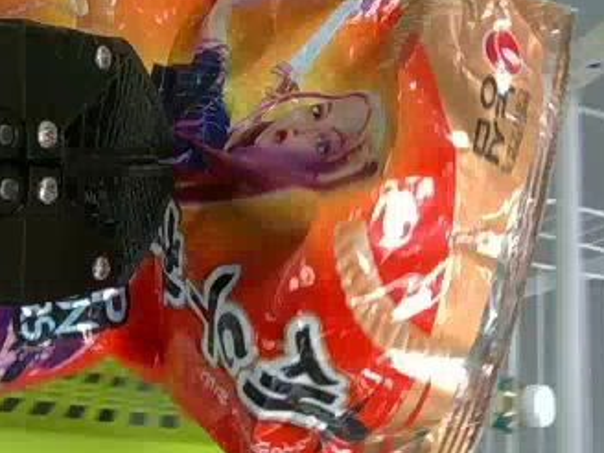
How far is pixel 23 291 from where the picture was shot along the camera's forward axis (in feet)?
0.438

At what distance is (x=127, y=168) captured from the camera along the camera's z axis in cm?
16.1

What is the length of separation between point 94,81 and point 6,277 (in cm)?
4.1

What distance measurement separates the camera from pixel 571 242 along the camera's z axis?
30.9 centimetres

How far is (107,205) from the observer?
0.155 m

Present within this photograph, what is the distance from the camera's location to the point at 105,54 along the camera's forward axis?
0.149m

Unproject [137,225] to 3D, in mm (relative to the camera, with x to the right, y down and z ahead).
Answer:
(-35, -1, 164)

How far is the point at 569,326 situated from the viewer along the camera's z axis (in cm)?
30.1

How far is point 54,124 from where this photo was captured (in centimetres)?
13.5

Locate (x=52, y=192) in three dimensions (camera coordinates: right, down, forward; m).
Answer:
(-0.044, -0.006, 0.137)

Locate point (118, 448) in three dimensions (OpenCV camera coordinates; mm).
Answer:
(-72, 89, 317)

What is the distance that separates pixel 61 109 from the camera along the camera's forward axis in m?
0.138

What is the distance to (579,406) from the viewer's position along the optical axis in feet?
0.970
